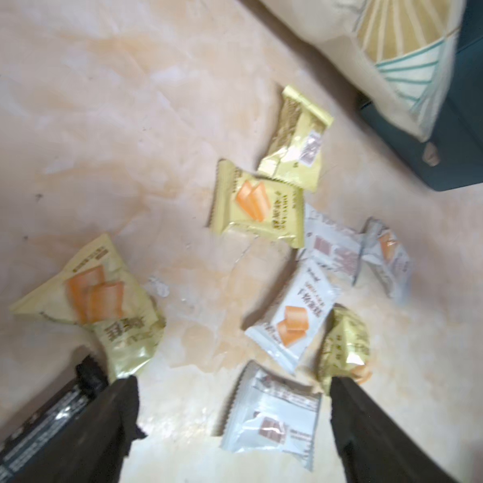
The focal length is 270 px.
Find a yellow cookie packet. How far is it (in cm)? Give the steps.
Location: (344, 358)
Endpoints: (321, 350), (369, 346)
Span in the image = sqrt((369 - 321)^2 + (350 - 346)^2) = 48 px
Actual span: about 4.0 cm
Depth = focal length * actual span / span in the image = 270 * 4.0 / 48 = 22.5 cm
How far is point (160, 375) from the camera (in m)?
0.173
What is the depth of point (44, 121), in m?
0.155
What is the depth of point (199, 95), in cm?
21.0
